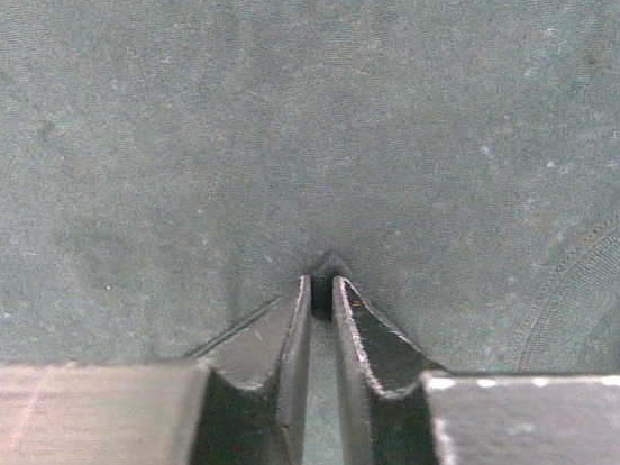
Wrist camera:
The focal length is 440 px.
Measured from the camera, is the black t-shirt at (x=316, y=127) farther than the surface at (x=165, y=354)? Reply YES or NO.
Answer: NO
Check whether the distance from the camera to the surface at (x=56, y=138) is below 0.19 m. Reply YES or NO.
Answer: YES
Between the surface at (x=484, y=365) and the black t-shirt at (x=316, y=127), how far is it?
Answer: About 0.105 m
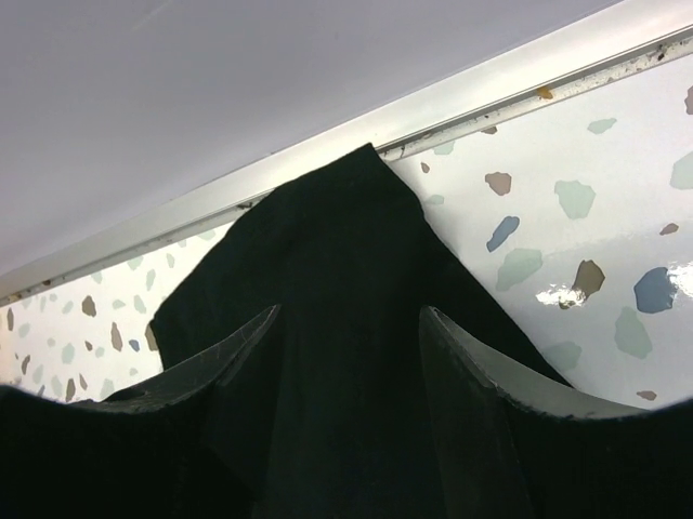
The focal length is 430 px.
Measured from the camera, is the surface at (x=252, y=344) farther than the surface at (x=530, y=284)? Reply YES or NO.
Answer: NO
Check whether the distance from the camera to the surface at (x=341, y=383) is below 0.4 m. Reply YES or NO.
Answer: YES
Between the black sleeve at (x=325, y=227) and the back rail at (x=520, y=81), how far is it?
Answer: About 0.105 m
